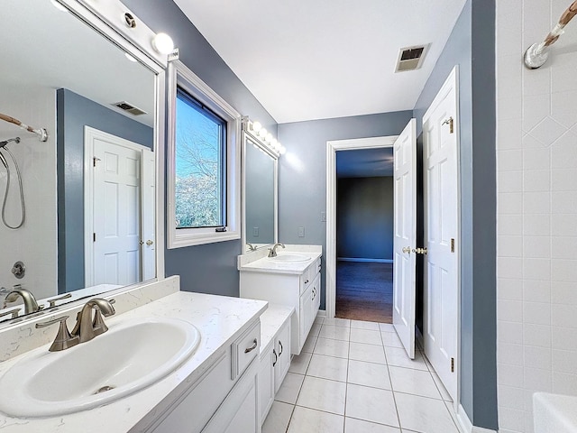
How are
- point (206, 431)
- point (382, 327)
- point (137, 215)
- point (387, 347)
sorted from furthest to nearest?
point (382, 327), point (387, 347), point (137, 215), point (206, 431)

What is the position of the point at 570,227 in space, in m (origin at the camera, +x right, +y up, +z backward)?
(1.38, -0.06, -1.18)

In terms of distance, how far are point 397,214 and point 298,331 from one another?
156 cm

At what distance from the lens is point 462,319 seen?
1.39 meters

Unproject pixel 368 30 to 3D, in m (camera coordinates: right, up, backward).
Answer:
(0.51, 1.20, -1.54)

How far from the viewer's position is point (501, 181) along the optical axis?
1.24 meters

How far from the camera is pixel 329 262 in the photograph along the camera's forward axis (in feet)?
9.18

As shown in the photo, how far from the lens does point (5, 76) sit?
70 centimetres

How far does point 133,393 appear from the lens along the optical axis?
0.54m

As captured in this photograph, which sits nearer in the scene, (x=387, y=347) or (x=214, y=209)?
(x=214, y=209)

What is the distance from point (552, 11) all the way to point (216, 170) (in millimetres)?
2124

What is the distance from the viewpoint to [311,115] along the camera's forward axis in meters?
2.79

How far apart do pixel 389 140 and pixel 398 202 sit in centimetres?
73

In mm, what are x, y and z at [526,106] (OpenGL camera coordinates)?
(1213, 559, -1224)

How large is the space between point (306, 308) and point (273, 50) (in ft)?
6.69

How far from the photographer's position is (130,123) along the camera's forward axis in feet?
3.63

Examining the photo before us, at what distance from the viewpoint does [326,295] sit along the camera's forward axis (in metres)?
2.83

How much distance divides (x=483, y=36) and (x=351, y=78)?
0.97 metres

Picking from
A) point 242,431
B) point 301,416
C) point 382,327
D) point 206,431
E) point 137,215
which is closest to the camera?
point 206,431

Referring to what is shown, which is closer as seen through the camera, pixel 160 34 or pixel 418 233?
pixel 160 34

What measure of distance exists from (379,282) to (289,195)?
2.61m

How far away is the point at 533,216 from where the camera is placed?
1.21 m

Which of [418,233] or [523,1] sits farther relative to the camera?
[418,233]
